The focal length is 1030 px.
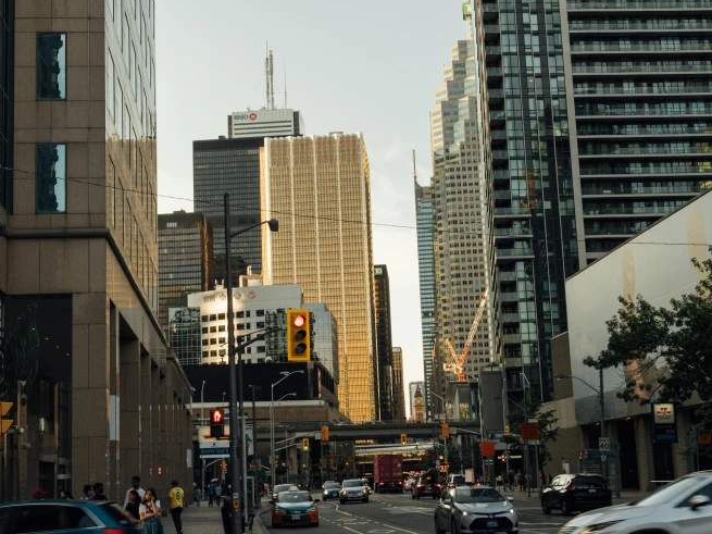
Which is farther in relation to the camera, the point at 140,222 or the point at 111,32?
the point at 140,222

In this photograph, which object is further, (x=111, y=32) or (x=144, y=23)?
(x=144, y=23)

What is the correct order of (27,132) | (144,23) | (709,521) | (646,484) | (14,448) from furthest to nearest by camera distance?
(646,484) > (144,23) > (14,448) > (27,132) > (709,521)

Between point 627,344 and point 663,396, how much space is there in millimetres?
2939

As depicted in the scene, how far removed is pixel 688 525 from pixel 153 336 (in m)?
40.5

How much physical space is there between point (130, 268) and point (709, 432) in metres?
26.0

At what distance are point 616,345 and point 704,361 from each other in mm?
4489

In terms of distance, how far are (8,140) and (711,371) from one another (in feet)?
87.2

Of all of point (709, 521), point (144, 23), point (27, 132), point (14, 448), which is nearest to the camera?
point (709, 521)

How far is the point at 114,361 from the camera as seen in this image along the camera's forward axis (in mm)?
35673

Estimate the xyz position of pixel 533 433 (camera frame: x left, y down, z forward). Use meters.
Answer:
(-11.95, 11.22, 70.08)

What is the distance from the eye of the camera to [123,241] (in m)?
39.3

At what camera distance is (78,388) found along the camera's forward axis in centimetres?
3311

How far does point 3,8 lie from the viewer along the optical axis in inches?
1321

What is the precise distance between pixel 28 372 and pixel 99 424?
7.65m

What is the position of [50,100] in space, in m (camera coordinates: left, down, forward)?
(10.17, -5.54, 34.28)

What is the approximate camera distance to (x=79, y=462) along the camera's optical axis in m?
32.9

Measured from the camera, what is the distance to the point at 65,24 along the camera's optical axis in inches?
1370

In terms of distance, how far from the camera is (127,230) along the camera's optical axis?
135ft

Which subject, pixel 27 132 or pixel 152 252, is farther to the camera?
pixel 152 252

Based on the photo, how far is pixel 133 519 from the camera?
53.9ft

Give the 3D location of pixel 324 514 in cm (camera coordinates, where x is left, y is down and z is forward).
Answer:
(159, 1245, 5202)

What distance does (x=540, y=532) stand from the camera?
29145 millimetres
